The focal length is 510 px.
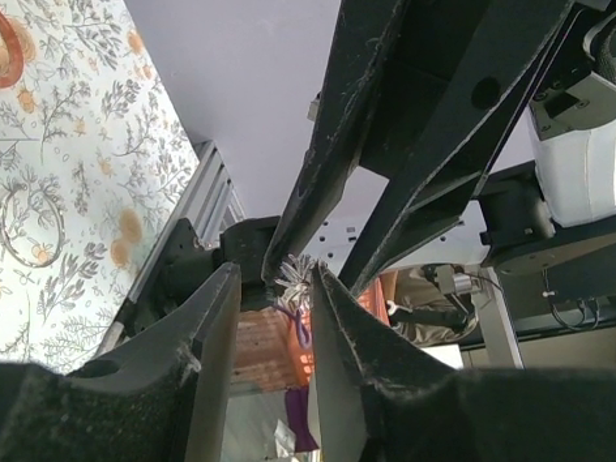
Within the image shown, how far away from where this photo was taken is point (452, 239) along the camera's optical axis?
0.486 m

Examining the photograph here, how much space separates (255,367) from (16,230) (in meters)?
0.608

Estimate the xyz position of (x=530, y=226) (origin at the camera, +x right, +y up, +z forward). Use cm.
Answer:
(20.9, 0.5, 48.7)

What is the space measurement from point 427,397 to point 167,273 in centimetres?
53.0

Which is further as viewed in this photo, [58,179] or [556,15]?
[58,179]

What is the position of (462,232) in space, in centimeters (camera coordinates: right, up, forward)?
(14.5, -0.2, 48.6)

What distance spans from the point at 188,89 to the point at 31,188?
405mm

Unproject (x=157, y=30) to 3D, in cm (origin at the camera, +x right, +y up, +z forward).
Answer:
(-21.5, 28.6, 70.2)

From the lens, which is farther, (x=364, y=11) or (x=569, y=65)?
(x=569, y=65)

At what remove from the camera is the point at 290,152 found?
0.823 m

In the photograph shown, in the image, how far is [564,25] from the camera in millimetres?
164

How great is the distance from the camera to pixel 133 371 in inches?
2.88

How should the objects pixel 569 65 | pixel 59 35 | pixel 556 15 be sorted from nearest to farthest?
1. pixel 556 15
2. pixel 569 65
3. pixel 59 35

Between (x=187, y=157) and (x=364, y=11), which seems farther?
(x=187, y=157)

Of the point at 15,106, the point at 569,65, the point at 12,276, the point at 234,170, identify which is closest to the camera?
the point at 569,65

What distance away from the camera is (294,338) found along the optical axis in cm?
91.2

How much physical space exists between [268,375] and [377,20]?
0.820 meters

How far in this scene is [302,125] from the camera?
2.603 ft

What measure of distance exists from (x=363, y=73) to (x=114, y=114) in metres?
0.453

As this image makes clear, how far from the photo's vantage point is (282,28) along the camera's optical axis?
0.706 metres

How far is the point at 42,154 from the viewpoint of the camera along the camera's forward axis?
1.359 ft

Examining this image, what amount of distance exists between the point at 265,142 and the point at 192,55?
17.6 cm

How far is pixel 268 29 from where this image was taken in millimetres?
707
